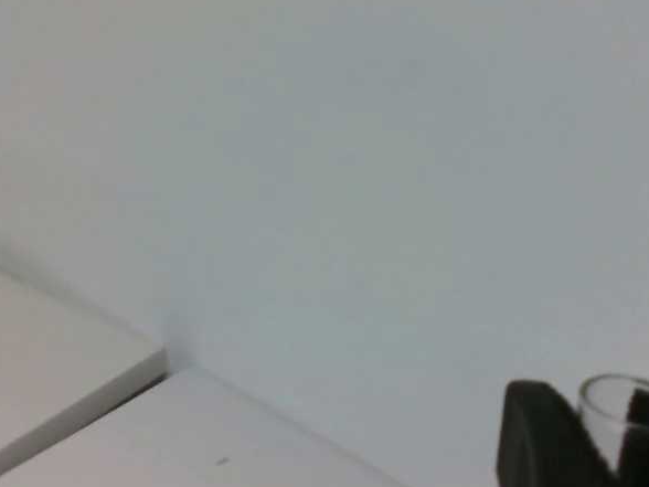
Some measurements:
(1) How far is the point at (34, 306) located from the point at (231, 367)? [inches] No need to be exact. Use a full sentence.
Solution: The real-world distance between the point at (34, 306) and the point at (231, 367) is approximately 11 inches.
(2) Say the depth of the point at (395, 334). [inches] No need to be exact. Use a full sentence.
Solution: The z-distance from the camera to the point at (395, 334) is 21 inches.
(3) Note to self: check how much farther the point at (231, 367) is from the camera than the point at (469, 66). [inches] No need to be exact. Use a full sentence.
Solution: The depth of the point at (231, 367) exceeds that of the point at (469, 66) by 11 inches.
